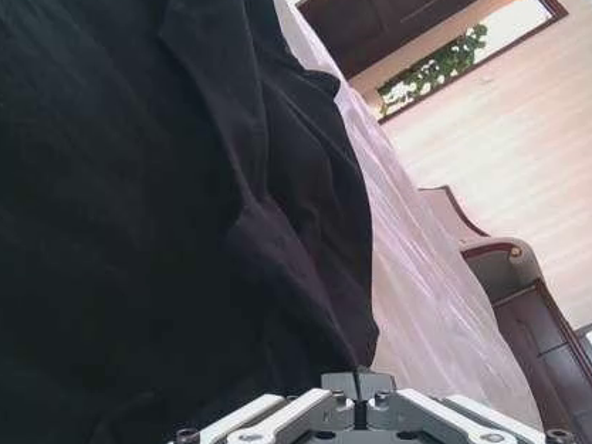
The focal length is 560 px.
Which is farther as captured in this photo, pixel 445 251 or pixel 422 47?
pixel 422 47

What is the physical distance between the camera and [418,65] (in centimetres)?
541.8

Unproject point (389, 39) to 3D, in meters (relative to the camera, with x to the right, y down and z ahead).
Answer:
(0.883, -1.706, 5.254)

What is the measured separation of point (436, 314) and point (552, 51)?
4.33 meters

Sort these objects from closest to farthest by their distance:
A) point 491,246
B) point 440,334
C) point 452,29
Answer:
point 440,334
point 491,246
point 452,29

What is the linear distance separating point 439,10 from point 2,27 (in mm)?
5453

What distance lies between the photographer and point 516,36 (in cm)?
470.3

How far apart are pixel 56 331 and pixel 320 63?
2.233ft

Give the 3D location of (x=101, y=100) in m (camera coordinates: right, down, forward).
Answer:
(-0.085, -0.053, 0.252)

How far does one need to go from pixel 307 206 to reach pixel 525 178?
12.895ft

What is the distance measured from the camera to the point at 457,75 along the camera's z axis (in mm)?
4688

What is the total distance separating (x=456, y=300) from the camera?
0.99 meters

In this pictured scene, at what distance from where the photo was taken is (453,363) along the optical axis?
61.5 centimetres

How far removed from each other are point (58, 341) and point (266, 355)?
0.12 meters

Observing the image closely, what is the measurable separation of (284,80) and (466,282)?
995 mm

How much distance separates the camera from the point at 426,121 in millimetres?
4632

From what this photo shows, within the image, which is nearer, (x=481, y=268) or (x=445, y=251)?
(x=445, y=251)

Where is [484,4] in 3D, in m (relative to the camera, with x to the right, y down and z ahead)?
(1.732, -1.985, 5.101)

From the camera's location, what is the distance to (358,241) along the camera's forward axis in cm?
42.7

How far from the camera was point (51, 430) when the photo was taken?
0.508 ft

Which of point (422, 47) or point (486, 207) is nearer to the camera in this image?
point (486, 207)

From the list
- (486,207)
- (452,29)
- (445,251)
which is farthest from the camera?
(452,29)

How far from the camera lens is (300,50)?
75.0cm
